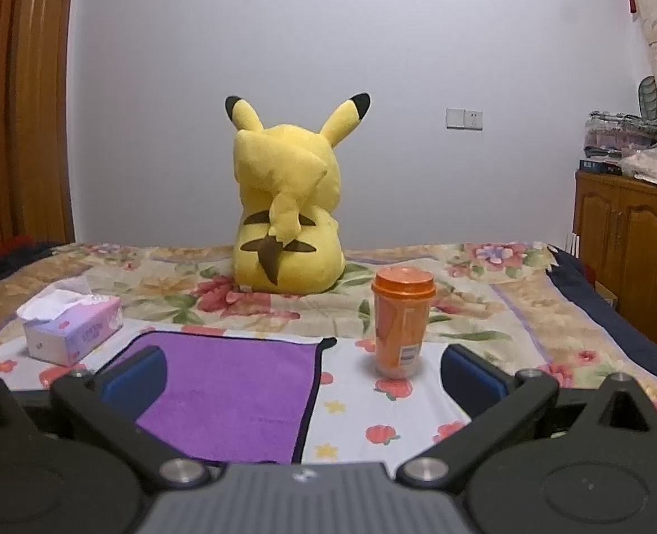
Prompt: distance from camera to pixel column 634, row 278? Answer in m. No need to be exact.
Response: 1.29 meters

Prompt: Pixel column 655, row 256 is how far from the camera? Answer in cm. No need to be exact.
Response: 115 centimeters

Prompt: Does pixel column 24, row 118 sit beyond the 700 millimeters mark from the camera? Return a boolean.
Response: True

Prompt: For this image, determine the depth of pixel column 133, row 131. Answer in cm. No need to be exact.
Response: 182 centimeters

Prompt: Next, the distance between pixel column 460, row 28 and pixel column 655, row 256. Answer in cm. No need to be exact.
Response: 128 centimeters

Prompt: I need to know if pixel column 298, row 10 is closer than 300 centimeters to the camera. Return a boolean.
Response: True

